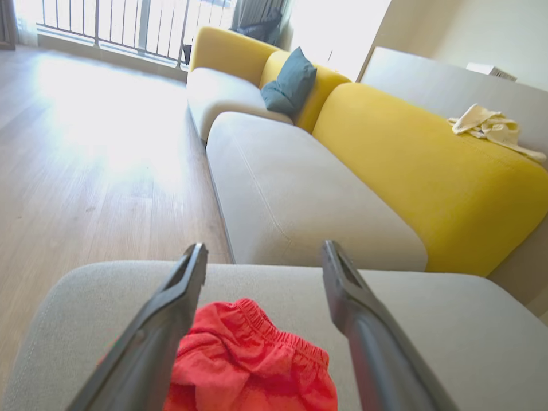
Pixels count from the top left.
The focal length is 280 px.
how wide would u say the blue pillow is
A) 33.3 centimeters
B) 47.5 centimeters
A)
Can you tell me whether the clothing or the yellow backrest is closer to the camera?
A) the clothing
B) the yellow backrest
A)
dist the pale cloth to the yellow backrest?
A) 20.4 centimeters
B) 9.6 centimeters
A)
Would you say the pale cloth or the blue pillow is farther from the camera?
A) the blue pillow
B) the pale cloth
A)
